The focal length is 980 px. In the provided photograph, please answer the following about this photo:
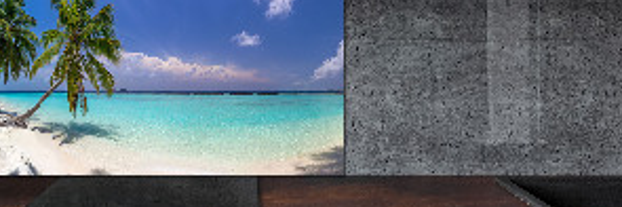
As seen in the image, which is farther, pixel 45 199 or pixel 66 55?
pixel 66 55

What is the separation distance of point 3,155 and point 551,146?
153cm

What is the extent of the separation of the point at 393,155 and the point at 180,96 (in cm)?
61

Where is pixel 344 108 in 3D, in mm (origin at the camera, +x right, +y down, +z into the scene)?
(93, 15, 2739)

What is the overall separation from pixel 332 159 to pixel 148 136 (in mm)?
515

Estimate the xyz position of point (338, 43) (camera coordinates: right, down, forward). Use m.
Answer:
(0.08, -0.17, 2.72)

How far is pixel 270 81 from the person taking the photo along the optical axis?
2.71 meters

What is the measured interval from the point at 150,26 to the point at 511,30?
3.27ft

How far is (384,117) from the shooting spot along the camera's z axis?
108 inches

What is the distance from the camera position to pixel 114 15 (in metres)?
2.69

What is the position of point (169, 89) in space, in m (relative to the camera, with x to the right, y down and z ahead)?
(-0.39, -0.04, 2.70)

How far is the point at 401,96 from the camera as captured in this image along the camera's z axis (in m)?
2.73

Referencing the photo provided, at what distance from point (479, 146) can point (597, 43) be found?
16.9 inches

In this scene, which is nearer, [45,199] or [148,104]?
[45,199]

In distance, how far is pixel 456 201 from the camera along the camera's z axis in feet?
7.55

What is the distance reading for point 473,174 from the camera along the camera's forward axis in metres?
2.76

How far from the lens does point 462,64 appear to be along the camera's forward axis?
273 centimetres

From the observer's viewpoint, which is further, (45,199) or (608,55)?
(608,55)

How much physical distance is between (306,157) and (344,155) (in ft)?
0.35

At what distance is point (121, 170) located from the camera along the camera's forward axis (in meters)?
2.71

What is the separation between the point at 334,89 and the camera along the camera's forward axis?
2.73 meters
